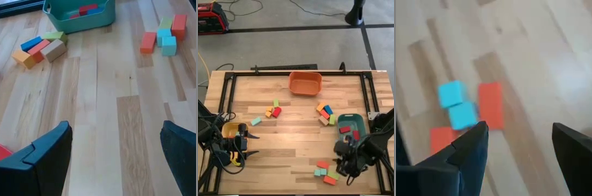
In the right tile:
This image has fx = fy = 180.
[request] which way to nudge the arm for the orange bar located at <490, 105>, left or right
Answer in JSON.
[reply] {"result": "left"}
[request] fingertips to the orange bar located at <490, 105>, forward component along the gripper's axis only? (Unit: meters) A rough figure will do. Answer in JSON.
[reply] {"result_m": 0.12}
